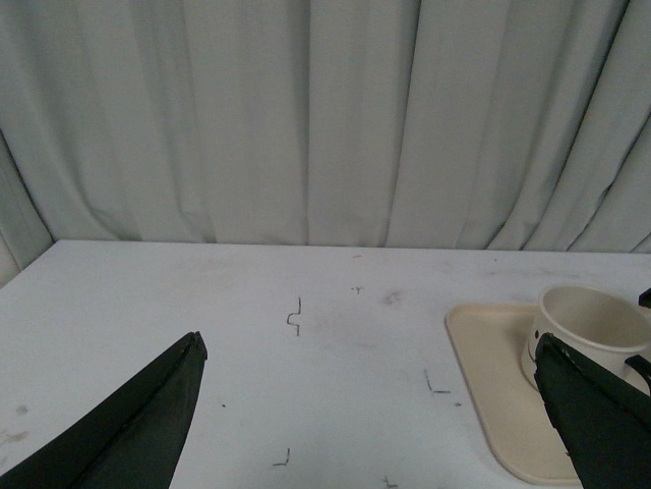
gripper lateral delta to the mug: Right: 26.7cm
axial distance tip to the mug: 23.1cm
